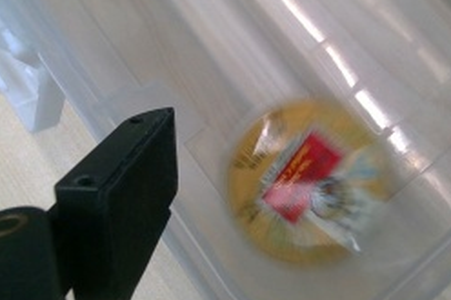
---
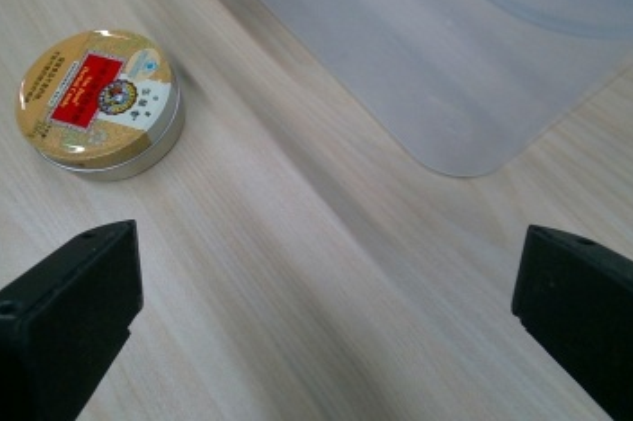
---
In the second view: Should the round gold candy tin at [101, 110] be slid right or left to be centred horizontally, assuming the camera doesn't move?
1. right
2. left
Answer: 1
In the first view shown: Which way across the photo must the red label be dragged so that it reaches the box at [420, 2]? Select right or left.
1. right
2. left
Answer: 1
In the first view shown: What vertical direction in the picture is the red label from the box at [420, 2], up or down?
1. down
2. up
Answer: 1
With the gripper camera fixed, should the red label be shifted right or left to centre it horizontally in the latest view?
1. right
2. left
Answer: 1
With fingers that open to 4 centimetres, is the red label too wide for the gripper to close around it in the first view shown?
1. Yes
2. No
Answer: 2
